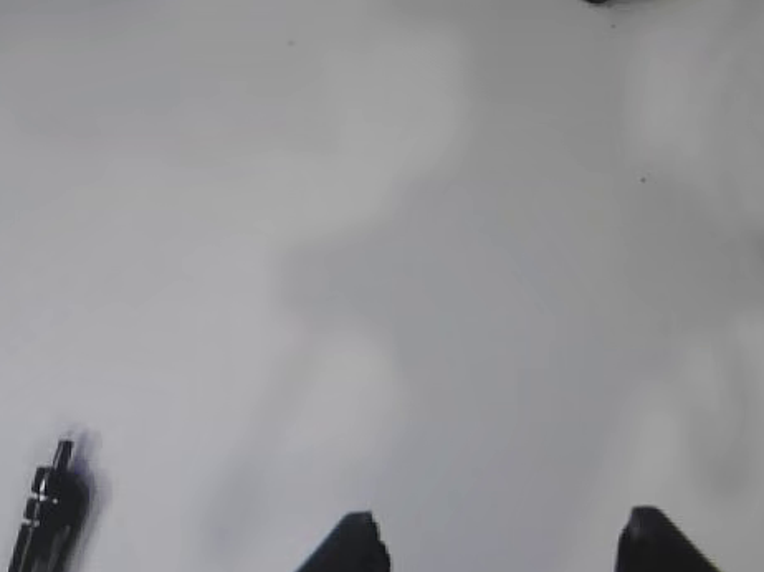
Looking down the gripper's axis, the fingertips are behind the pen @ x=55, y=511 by 103 millimeters.
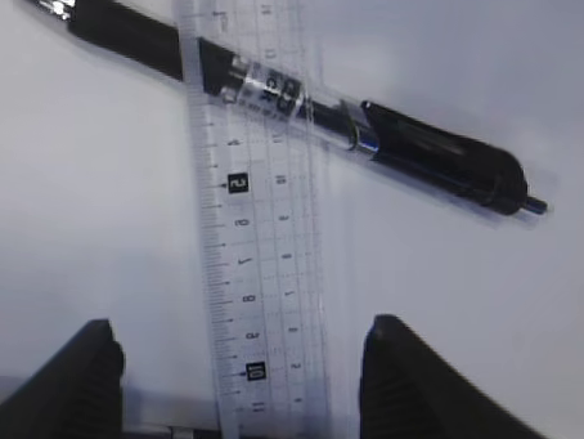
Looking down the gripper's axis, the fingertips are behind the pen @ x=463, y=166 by 54 millimeters.
